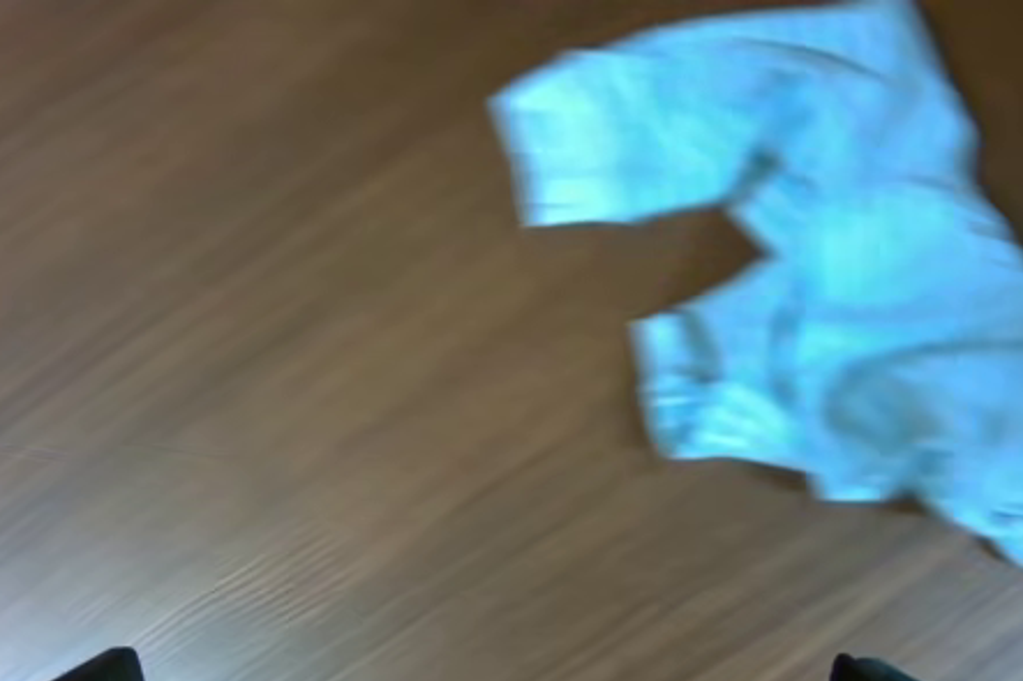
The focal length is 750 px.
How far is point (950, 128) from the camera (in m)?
0.283
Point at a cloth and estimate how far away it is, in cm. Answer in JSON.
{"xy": [862, 368], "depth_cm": 26.7}
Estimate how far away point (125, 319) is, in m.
0.330
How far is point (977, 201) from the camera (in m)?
0.264
